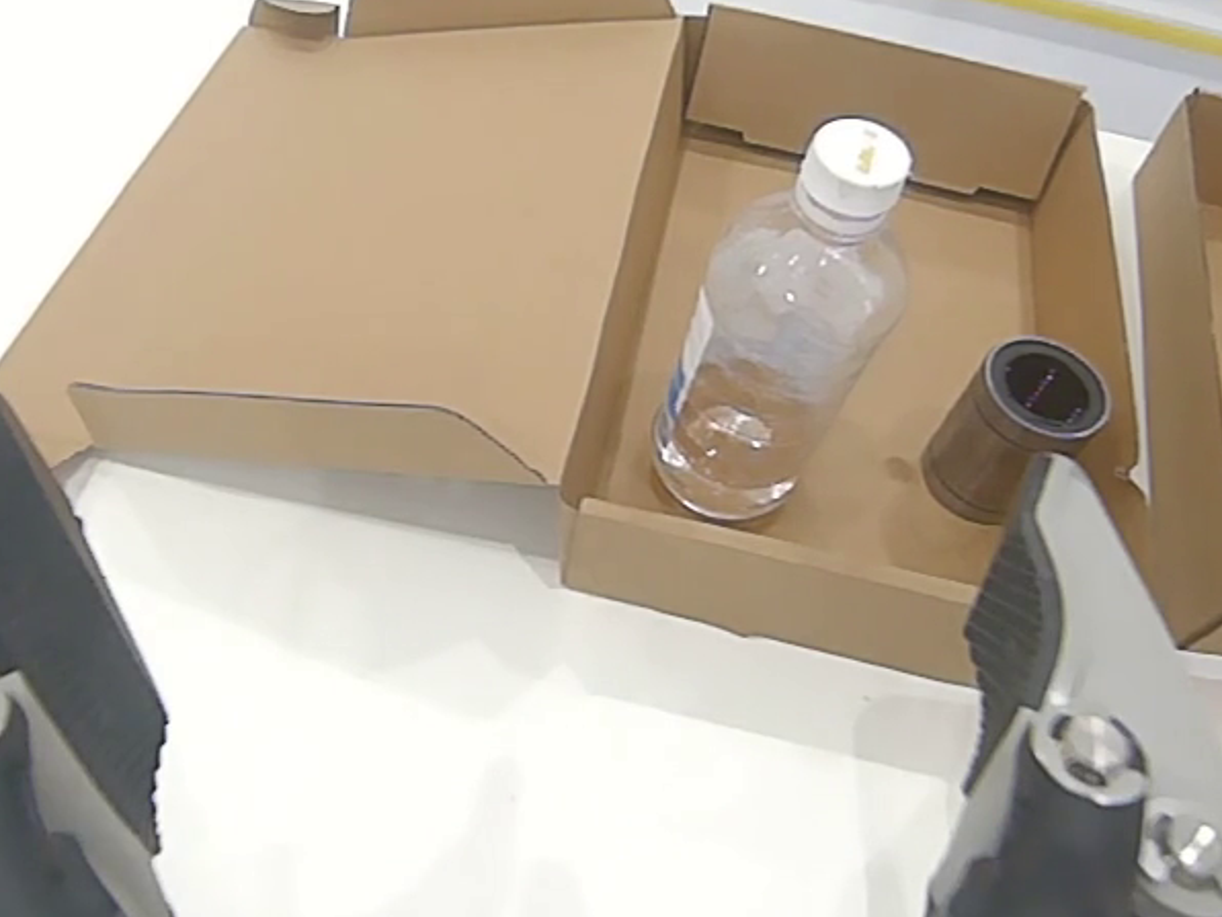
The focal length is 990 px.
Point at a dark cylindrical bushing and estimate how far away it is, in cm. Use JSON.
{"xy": [1017, 431], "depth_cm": 37.9}
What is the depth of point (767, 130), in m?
0.55
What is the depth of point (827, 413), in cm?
35.7
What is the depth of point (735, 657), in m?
0.39
